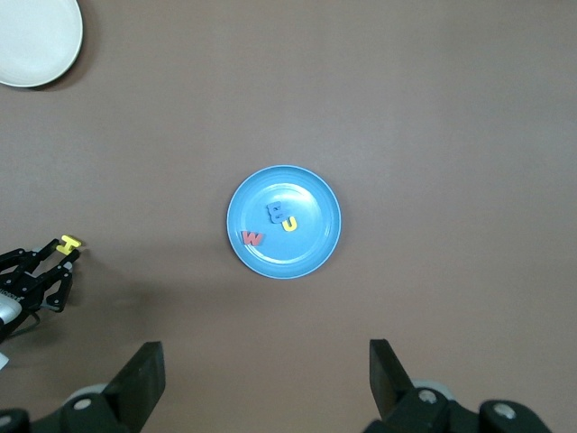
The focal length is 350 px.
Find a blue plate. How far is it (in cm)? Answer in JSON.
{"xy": [283, 216], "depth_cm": 61.9}
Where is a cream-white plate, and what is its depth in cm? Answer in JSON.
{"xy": [41, 31], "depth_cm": 57.8}
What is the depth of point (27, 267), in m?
0.52
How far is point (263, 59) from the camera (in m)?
0.61
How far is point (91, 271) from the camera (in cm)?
61.7
